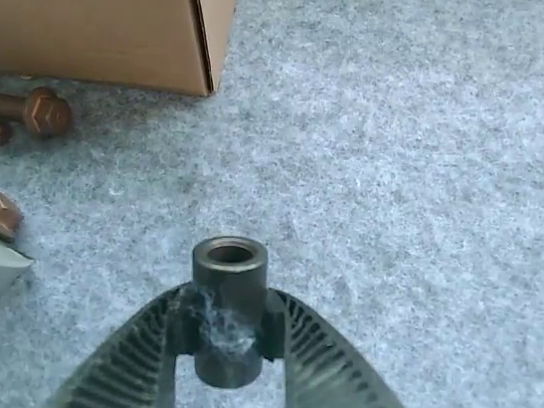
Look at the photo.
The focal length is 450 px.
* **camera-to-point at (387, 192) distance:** 0.176 metres
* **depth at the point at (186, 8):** 0.144 metres
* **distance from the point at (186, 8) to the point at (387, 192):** 0.098 metres
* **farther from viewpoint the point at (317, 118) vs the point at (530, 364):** the point at (317, 118)
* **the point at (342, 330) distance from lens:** 0.157 metres
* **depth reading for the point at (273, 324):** 0.110 metres
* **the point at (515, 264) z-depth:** 0.163 metres
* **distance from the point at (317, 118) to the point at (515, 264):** 0.095 metres
